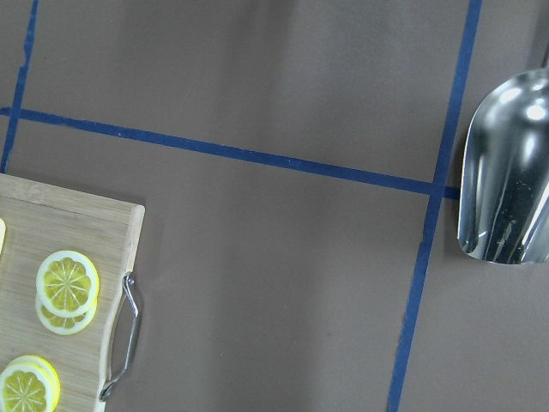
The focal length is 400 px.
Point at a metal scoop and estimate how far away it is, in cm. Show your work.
Position in the image: (503, 205)
Opposite edges: (503, 83), (503, 263)
Span in the image = 263 - 83 = 180 px
True span ≈ 13.8 cm
Distance from the camera = focal length · true span / span in the image = 400 · 13.8 / 180 = 30.7 cm
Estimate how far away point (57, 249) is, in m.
0.360
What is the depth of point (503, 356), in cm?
32.2
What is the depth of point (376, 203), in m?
0.338
